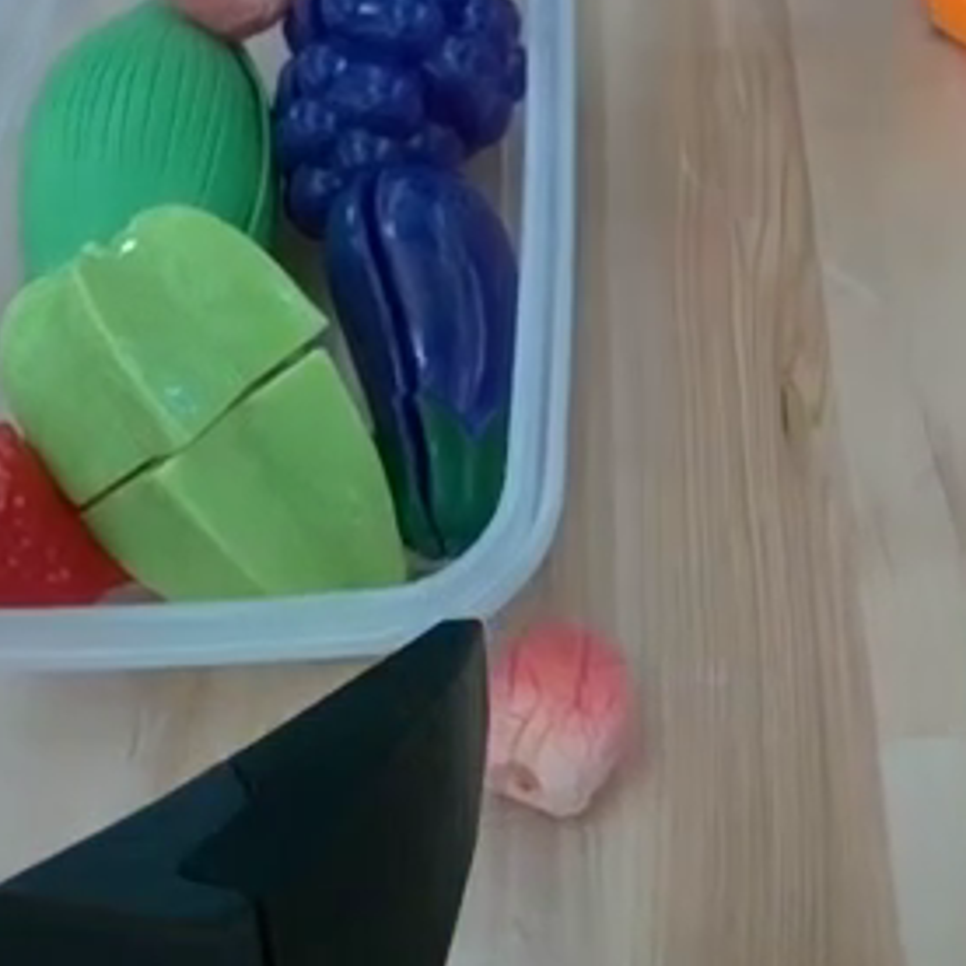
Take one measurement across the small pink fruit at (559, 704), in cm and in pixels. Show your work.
Physical size ≈ 3.0 cm
Opposite edges: (553, 813), (564, 624)
Apparent size = √((564 − 553)² + (813 − 624)²) = 189 px
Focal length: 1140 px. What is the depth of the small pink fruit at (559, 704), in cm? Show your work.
Depth = focal length × physical size ÷ apparent size = 1140 × 3.0 ÷ 189 = 18.1 cm
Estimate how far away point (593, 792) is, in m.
0.184
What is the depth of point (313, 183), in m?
0.218
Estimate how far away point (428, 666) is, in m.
0.093
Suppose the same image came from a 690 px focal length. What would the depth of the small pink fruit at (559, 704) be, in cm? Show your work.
Depth = focal length × physical size ÷ apparent size = 690 × 3.0 ÷ 189 = 11.0 cm
